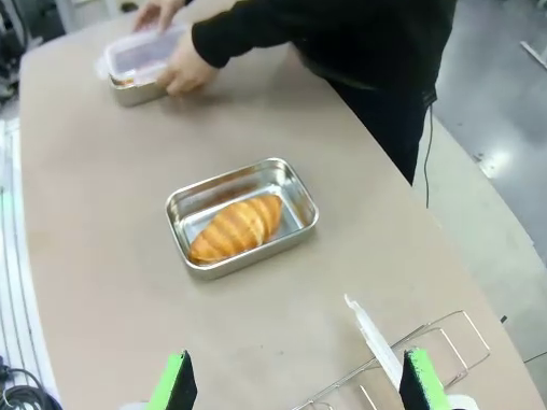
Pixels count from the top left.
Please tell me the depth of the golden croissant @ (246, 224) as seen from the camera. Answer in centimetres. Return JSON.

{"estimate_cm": 51.0}

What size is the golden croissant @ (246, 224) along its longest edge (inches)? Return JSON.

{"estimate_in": 5.2}

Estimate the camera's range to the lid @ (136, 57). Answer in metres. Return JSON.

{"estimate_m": 0.696}

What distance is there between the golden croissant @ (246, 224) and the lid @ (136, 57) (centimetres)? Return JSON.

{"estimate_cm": 46.2}

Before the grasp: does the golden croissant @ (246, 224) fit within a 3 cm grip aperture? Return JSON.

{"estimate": false}

